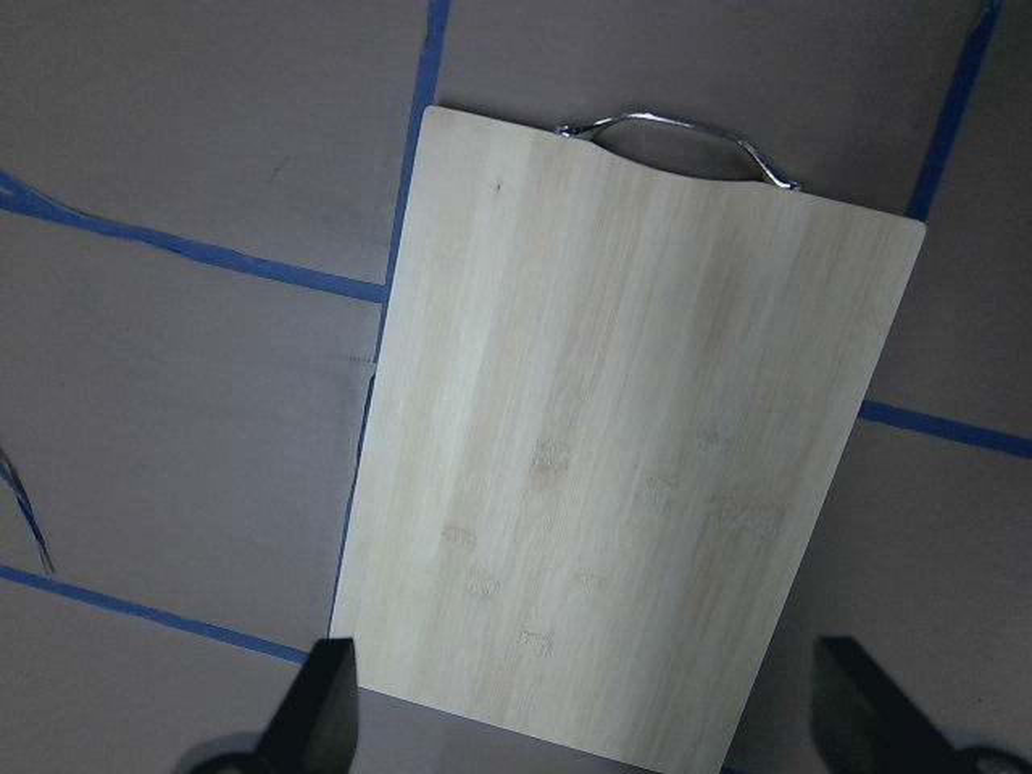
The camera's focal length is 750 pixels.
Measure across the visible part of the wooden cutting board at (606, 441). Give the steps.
Real size ~ 32.2 cm
Edges: (534, 733), (673, 175)
Apparent size = sqrt((673 - 534)**2 + (733 - 175)**2) = 575 px
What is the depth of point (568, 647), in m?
0.424
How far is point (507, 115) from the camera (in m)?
0.365
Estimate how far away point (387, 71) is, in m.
0.367
